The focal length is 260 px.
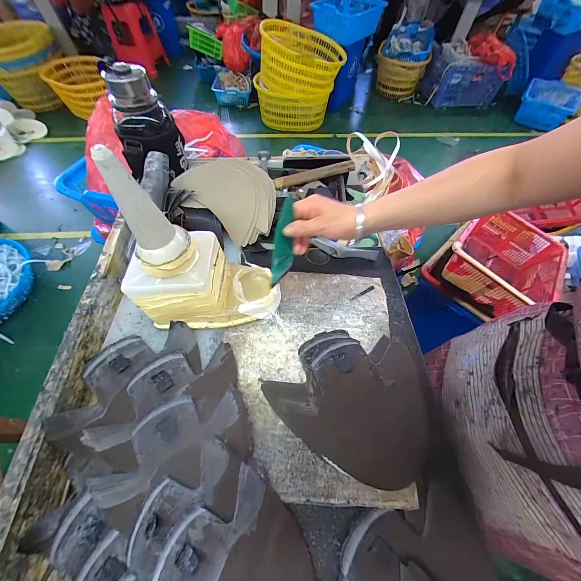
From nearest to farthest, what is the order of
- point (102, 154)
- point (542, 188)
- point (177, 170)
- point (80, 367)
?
point (102, 154) → point (542, 188) → point (80, 367) → point (177, 170)

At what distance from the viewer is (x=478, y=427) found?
0.367 meters

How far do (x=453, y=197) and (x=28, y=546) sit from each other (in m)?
0.653

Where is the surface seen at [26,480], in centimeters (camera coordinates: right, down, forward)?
(-30.2, 21.8, 29.7)

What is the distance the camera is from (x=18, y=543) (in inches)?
11.20

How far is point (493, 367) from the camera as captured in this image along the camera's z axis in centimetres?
36.7

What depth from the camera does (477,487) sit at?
1.245ft

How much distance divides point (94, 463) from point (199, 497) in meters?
0.156

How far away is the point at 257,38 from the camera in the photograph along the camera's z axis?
6.631 feet

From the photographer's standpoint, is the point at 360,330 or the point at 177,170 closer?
the point at 360,330

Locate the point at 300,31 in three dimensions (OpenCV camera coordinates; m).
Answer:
(0.080, -2.071, 2.068)

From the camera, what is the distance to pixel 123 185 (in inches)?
9.92

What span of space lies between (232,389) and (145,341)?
0.179m

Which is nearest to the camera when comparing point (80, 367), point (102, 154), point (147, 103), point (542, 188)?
point (102, 154)

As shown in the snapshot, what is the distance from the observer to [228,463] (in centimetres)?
31.8

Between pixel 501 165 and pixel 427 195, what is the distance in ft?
0.281

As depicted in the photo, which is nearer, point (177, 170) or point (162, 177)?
point (162, 177)

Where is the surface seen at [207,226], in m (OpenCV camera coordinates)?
(-0.172, -0.131, 0.534)

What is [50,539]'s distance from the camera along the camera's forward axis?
1.007ft

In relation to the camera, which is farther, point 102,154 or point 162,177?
point 162,177

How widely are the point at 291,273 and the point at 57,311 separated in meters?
1.576

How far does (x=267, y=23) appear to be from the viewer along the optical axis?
178.8cm

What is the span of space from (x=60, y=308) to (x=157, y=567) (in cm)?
160.6
